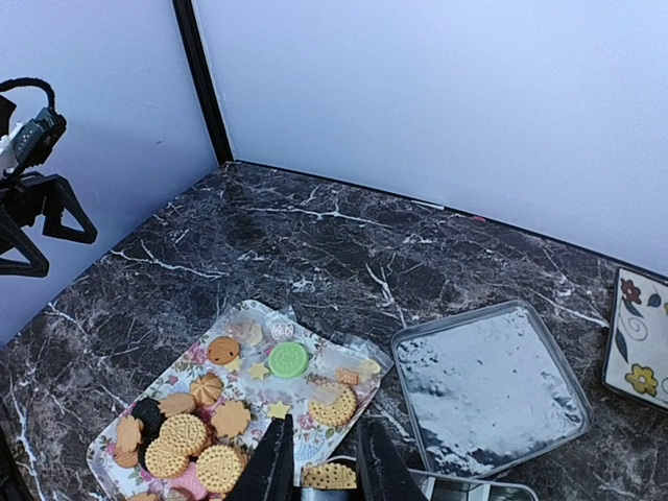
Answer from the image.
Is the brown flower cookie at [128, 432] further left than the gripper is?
yes
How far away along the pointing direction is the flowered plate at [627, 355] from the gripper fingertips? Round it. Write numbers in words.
sixteen centimetres
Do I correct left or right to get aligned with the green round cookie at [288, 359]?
left
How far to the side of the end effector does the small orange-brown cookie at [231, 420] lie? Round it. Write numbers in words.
left: nine centimetres
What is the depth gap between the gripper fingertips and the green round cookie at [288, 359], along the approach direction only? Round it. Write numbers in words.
twenty-three centimetres
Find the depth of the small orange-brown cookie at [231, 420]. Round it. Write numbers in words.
thirty-three centimetres
